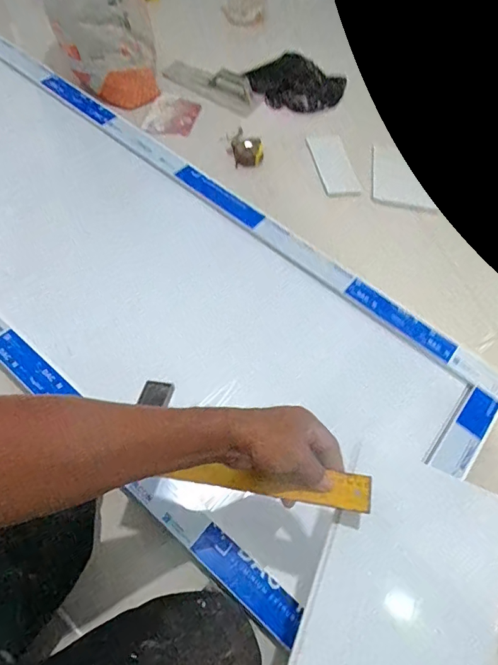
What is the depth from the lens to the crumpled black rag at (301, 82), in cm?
121.1
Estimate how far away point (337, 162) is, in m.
1.079
